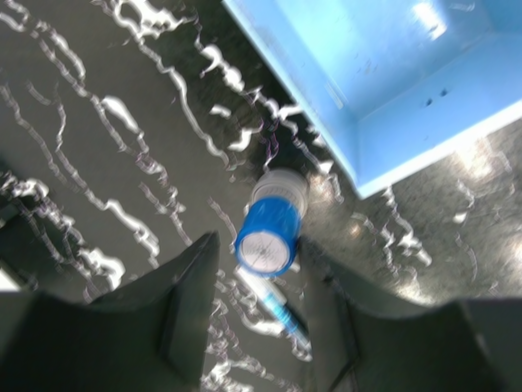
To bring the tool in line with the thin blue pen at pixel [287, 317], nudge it right.
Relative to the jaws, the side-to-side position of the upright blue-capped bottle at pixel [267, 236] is 4mm to the right.
